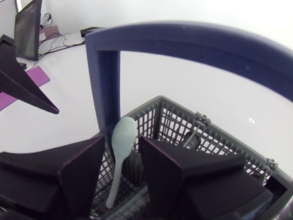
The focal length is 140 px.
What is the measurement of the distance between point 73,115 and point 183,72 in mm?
364

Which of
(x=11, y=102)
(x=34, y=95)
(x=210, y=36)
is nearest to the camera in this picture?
(x=210, y=36)

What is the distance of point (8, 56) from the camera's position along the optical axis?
7.2 cm

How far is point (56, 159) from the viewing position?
0.135ft

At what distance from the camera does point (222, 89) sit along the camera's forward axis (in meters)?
0.393

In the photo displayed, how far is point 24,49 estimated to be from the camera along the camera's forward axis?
0.580 meters

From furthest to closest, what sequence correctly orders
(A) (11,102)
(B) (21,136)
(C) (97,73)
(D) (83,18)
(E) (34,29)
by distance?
(D) (83,18)
(E) (34,29)
(A) (11,102)
(B) (21,136)
(C) (97,73)

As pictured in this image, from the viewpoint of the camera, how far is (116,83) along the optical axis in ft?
0.274

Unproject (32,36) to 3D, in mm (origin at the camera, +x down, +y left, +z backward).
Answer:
(-395, 597, -490)

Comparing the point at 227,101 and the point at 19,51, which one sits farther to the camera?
the point at 19,51

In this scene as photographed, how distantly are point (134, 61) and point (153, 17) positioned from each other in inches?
12.62

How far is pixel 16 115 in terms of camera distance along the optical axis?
0.276 meters

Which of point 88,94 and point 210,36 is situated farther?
point 88,94

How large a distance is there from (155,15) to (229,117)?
59.4 centimetres

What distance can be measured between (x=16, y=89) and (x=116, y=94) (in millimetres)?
93

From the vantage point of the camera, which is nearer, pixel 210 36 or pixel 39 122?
pixel 210 36

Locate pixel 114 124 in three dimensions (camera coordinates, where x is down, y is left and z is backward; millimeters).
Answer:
(11, 25, -105)

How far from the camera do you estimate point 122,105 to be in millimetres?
329

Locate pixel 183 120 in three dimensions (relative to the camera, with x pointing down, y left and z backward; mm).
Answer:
(12, -44, -164)

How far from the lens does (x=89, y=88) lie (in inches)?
14.80

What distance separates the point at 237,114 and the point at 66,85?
502mm

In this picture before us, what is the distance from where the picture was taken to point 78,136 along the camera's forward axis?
25.6cm

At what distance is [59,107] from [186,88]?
34.7cm
